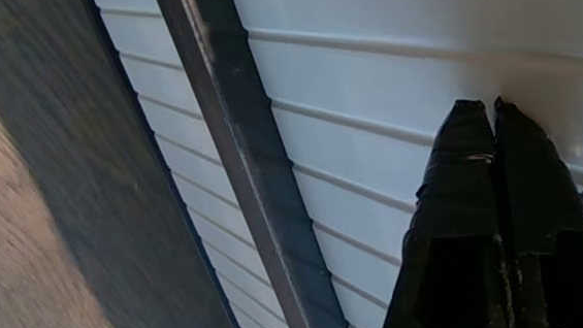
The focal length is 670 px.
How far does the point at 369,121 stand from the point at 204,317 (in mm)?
384

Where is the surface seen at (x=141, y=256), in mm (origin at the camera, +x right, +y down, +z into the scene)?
(-99, 63, 485)

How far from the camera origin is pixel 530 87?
0.114 metres

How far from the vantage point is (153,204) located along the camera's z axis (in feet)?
1.584

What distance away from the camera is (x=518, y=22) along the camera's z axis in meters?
0.110

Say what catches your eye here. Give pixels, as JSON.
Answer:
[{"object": "bar handle", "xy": [207, 76]}]

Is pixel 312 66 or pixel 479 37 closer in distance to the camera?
pixel 479 37

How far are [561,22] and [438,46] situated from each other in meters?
0.032

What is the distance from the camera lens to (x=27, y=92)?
0.430m

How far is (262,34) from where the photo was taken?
0.631 ft

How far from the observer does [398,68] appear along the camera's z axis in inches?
5.72

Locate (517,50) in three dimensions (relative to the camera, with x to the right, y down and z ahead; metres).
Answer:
(0.040, -0.020, 0.113)

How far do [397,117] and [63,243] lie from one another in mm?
352

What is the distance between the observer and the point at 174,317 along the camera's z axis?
507mm

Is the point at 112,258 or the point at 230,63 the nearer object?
the point at 230,63

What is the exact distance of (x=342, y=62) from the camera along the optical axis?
164 mm

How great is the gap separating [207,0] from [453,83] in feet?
0.288

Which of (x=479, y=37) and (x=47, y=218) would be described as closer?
(x=479, y=37)
